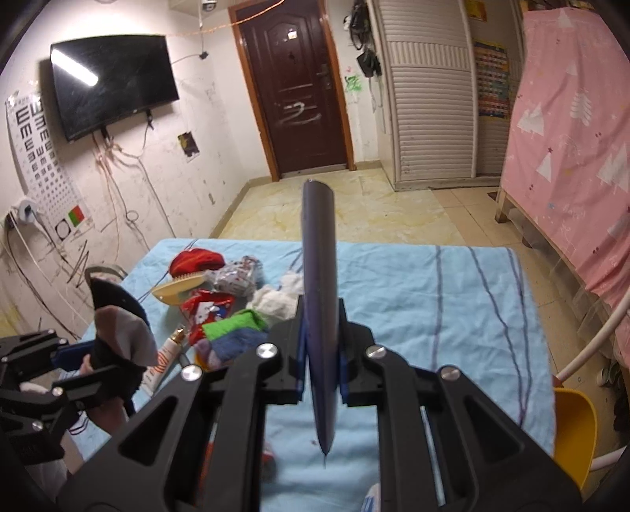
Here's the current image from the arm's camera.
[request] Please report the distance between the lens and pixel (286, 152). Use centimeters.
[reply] Looks like 242.5 centimeters.
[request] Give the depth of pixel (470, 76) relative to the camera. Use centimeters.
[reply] Around 123.1 centimeters.
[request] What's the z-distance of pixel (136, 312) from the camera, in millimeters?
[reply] It's roughly 106 millimeters from the lens.
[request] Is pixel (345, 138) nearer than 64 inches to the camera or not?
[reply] No.
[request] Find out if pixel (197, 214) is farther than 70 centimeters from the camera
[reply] Yes.
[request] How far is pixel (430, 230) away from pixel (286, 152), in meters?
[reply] Best guess: 1.704 meters.
